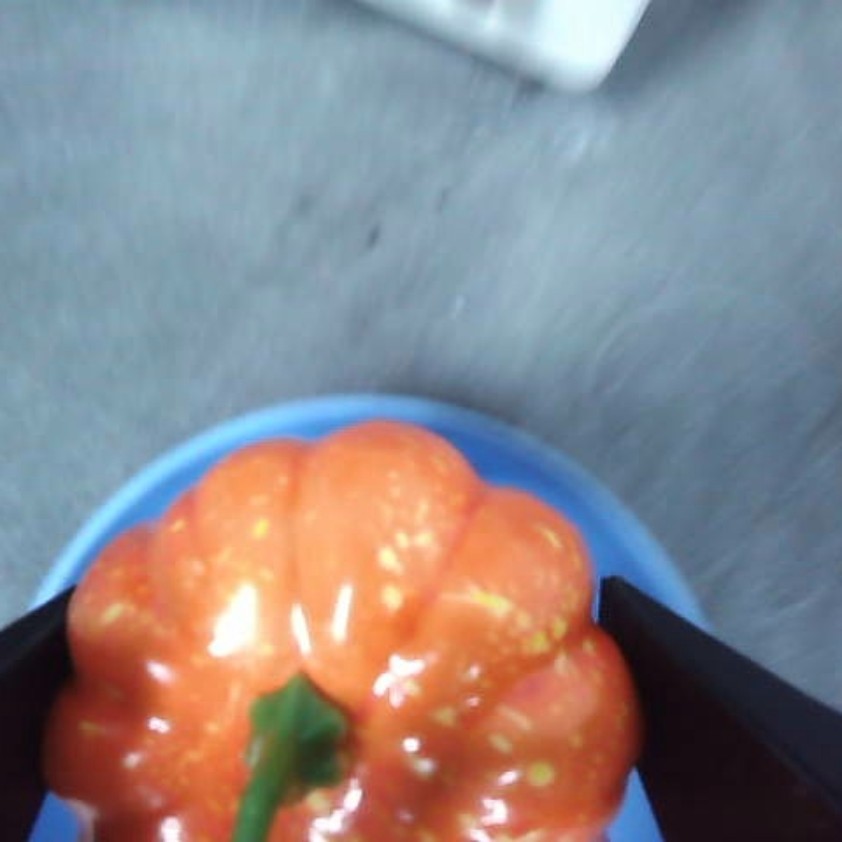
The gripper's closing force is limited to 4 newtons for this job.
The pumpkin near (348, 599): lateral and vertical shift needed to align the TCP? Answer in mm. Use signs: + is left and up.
[1, 23]
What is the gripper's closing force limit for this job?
The closing force limit is 4 newtons.
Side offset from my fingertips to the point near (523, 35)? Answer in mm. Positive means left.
-45
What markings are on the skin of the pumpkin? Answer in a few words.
Small yellow specks
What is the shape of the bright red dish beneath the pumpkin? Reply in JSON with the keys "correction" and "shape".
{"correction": "The dish is blue, not red", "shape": "round"}
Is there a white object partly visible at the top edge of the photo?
Yes, the corner of a white object shows at the top edge.
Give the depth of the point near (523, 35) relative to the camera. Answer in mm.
201
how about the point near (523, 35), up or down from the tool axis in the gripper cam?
up
